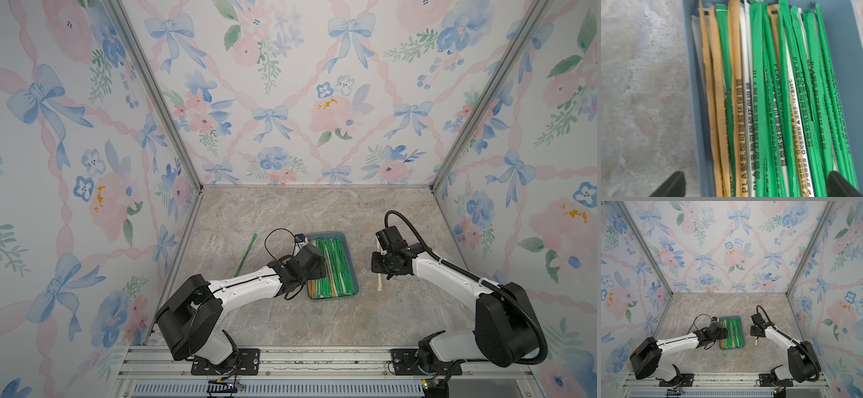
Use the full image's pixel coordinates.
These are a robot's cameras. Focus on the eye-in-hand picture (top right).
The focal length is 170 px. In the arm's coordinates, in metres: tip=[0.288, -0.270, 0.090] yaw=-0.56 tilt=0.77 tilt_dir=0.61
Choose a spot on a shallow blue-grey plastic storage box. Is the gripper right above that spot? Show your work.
Shallow blue-grey plastic storage box: at (847, 56)
Spot straight below the gripper: (735, 158)
Gap right in the picture ≈ 0.131 m
Gap up in the picture ≈ 0.098 m
Picture right, in the arm's axes = (cos(yaw), sin(yaw)) = (cos(-0.56), sin(-0.56)) = (0.847, -0.531)
Picture up, in the arm's axes = (-sin(yaw), cos(yaw)) = (0.531, 0.847)
Move = gap right * picture right + gap up * picture up = 0.131 * (0.847, -0.531) + 0.098 * (0.531, 0.847) = (0.163, 0.013) m
New position = tip + move = (0.288, -0.270) + (0.163, 0.013) = (0.451, -0.257) m
Distance to move = sqrt(0.163^2 + 0.013^2) = 0.164 m
Lined up (within 0.02 m)? 0.164 >= 0.02, so no
